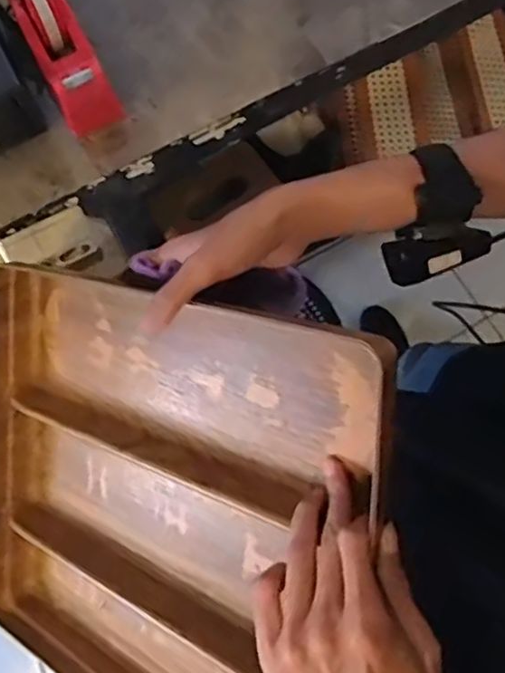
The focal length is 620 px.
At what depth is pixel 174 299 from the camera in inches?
16.21

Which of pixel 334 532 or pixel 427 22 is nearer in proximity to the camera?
pixel 334 532

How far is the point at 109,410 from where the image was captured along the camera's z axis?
53.1 cm

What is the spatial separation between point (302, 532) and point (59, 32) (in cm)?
50.6

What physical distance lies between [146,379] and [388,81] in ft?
2.455

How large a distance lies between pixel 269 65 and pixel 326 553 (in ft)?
1.664

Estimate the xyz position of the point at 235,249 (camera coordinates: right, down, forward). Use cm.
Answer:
(-1.2, -5.9, 41.1)

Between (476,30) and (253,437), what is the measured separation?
848 mm

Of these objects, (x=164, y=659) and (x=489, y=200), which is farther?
(x=164, y=659)

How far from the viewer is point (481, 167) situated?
0.399 meters

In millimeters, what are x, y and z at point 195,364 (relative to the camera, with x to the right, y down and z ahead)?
(-43, 17, 471)

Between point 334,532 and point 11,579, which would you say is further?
point 11,579

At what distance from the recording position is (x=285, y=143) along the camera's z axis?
3.624 ft

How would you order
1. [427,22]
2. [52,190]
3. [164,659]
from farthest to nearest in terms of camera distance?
1. [427,22]
2. [52,190]
3. [164,659]

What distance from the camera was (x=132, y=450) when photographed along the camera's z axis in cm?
49.0

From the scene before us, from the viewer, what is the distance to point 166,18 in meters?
0.662

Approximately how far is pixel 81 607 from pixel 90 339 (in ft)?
0.792

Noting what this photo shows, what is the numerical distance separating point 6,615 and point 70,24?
0.566 metres

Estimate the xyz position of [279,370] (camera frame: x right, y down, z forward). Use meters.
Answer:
(0.016, 0.019, 0.433)

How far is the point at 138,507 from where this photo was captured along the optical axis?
1.747ft

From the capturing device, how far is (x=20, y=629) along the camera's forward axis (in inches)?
23.56

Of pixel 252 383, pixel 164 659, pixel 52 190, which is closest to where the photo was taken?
pixel 252 383

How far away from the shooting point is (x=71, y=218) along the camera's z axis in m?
0.645
